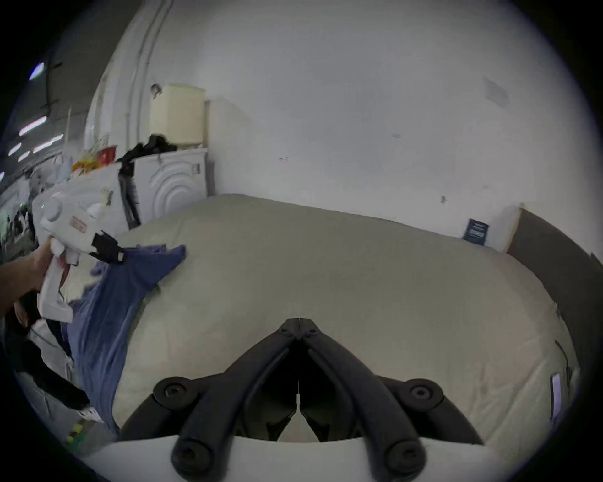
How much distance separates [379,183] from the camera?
34.92 inches

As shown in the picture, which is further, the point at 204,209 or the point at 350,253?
the point at 204,209

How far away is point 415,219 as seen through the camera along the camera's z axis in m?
0.88

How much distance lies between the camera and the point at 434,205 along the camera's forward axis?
0.81 meters

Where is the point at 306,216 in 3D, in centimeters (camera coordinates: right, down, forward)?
(2.5, -11.7, 84.3)

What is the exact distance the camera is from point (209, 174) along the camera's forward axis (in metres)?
1.29

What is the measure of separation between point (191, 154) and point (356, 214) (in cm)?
113.2

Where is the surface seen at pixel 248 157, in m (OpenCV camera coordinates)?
(-0.368, -0.578, 1.112)

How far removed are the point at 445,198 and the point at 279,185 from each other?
1013mm

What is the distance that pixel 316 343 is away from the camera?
7.9 centimetres

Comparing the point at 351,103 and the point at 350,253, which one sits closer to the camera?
the point at 350,253

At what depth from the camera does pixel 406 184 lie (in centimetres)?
83.3

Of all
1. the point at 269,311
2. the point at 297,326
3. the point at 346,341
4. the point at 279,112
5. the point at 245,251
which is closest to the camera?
the point at 297,326

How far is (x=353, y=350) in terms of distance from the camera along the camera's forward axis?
0.26 meters

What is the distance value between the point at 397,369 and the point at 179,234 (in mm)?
766

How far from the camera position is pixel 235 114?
1009 mm

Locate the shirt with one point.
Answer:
[110, 307]

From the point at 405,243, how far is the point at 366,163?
0.50 m
